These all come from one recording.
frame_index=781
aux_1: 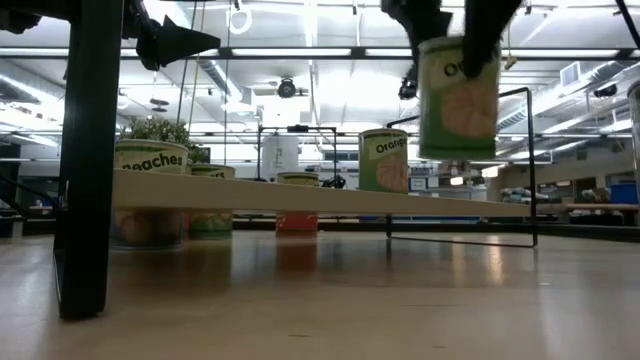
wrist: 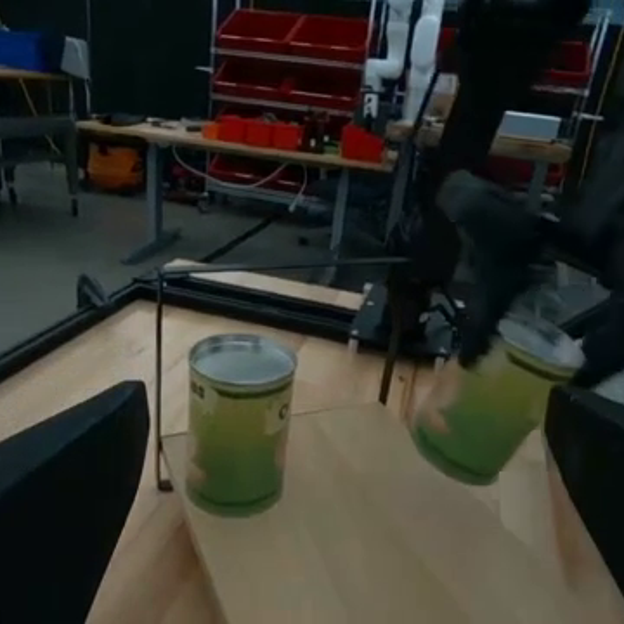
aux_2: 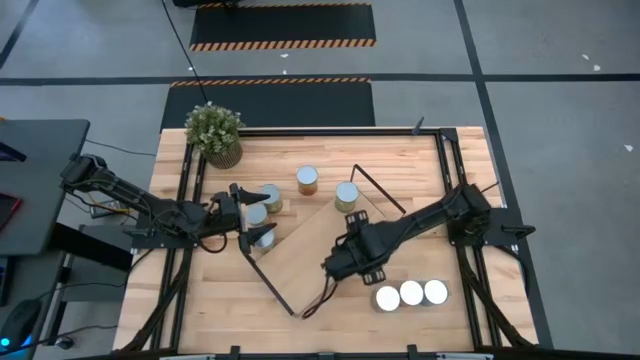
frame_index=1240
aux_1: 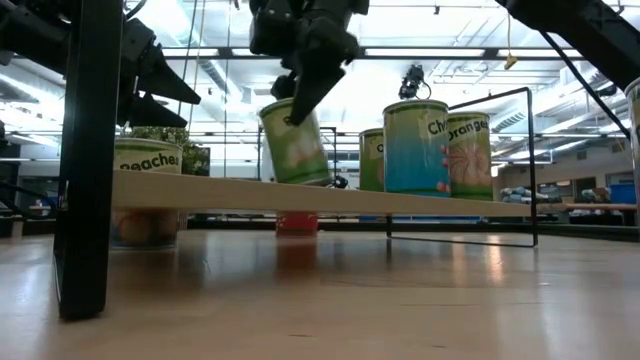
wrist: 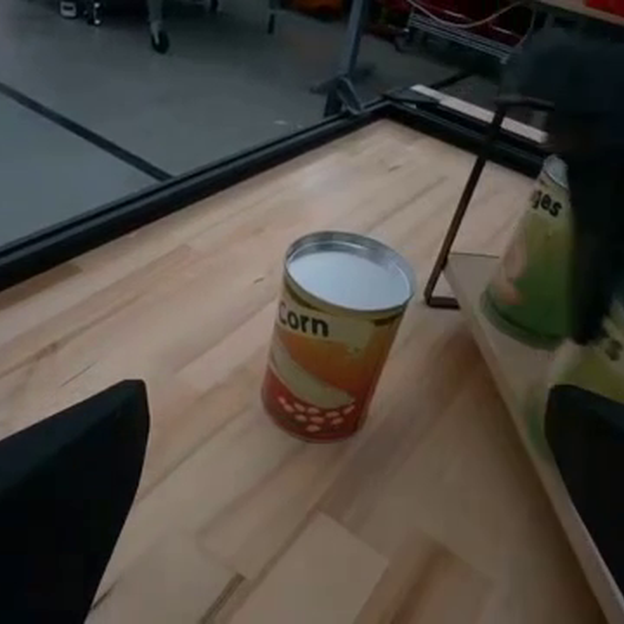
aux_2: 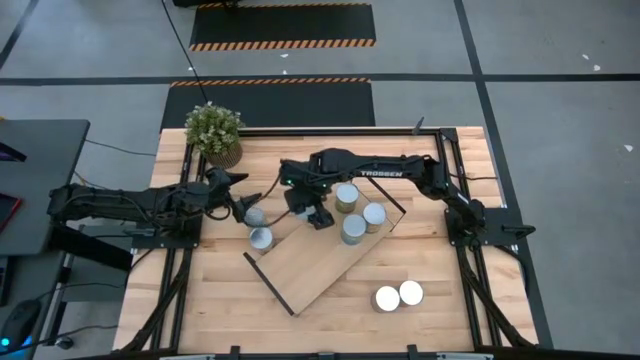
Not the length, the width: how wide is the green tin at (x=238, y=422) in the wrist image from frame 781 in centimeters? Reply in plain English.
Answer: The physical width of the green tin at (x=238, y=422) in the wrist image from frame 781 comes out to 6.1 cm.
